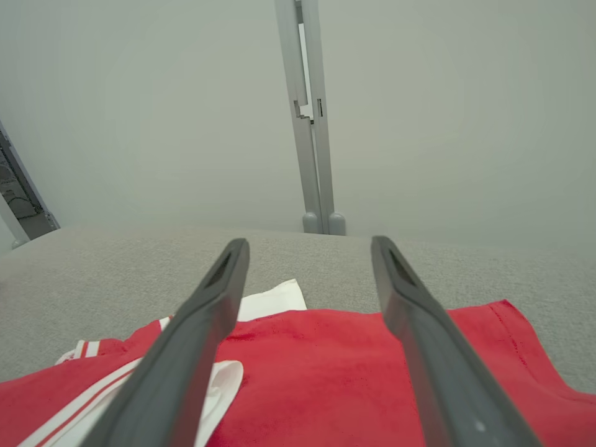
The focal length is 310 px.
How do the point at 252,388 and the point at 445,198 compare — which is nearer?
the point at 252,388

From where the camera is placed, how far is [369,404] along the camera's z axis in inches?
6.78

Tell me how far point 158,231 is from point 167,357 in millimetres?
482

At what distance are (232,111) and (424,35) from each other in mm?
411

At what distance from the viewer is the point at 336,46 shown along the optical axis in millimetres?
567

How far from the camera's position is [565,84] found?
480 mm

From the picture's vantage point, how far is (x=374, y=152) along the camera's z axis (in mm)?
638

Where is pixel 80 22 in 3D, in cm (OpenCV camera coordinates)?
(-51.5, -47.7, 70.5)

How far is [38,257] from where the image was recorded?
1.557 feet

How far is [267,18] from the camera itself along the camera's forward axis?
580mm

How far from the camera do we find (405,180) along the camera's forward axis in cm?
64.7

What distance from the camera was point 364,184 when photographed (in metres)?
0.682

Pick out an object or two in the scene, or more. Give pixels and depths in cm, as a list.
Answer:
- garment (323, 367): 20.2 cm
- grey metal post (323, 149): 67.3 cm

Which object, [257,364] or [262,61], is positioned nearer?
[257,364]

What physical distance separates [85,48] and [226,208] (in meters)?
0.520

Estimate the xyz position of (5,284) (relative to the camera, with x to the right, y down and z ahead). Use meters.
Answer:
(-0.407, 0.084, 0.416)

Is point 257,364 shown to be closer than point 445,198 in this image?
Yes

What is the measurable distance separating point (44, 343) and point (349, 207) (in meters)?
0.584
